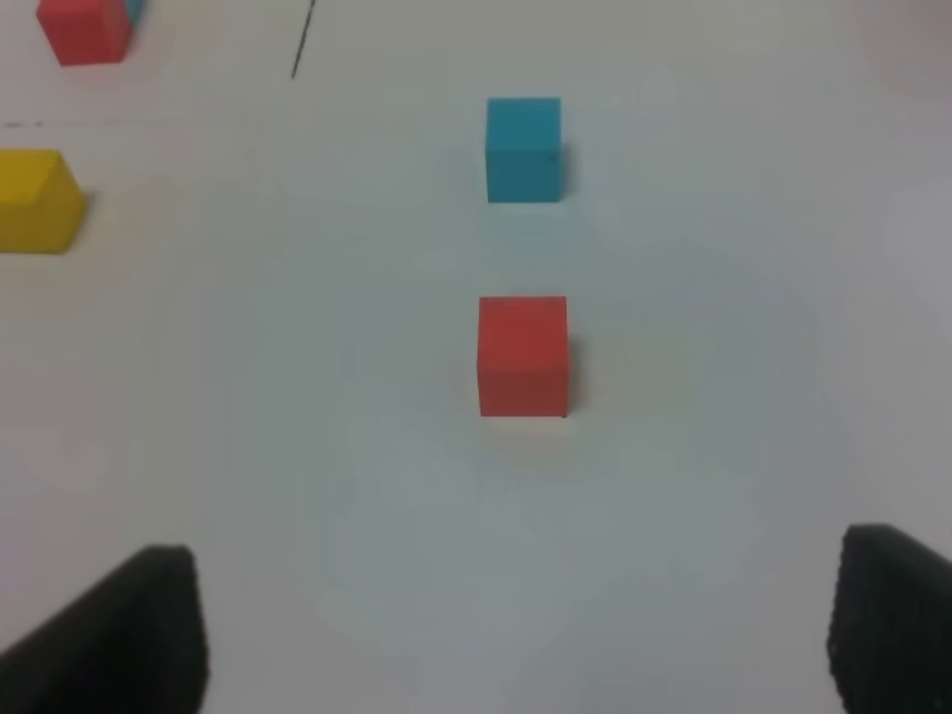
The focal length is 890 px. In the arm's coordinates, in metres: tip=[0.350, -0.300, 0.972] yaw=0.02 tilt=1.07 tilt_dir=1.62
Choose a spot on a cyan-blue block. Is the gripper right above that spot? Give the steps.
Cyan-blue block: pixel (522, 149)
Going straight down, the gripper lands: below the image
Error right in the image ≈ 0.012 m
Error up in the image ≈ 0.303 m
Image right, in the arm's axes = (cos(yaw), sin(yaw)) = (cos(0.02), sin(0.02)) = (1.000, 0.020)
Image up, in the arm's axes = (-sin(yaw), cos(yaw)) = (-0.020, 1.000)
Move = error right × image right + error up × image up = 0.012 × (1.000, 0.020) + 0.303 × (-0.020, 1.000) = (0.006, 0.303) m
Goal = tip + move = (0.350, -0.300) + (0.006, 0.303) = (0.356, 0.003) m
Length of the move = √(0.006² + 0.303²) = 0.303 m
Lined up (within 0.02 m)? 0.303 ≥ 0.02, so no
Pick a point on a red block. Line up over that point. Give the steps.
Red block: pixel (522, 353)
Going straight down, the gripper lands: below the image
Error right in the image ≈ 0.007 m
Error up in the image ≈ 0.177 m
Image right, in the arm's axes = (cos(yaw), sin(yaw)) = (cos(0.02), sin(0.02)) = (1.000, 0.020)
Image up, in the arm's axes = (-sin(yaw), cos(yaw)) = (-0.020, 1.000)
Move = error right × image right + error up × image up = 0.007 × (1.000, 0.020) + 0.177 × (-0.020, 1.000) = (0.003, 0.177) m
Goal = tip + move = (0.350, -0.300) + (0.003, 0.177) = (0.353, -0.123) m
Length of the move = √(0.003² + 0.177²) = 0.177 m
Lined up already (within 0.02 m)? 0.177 ≥ 0.02, so no
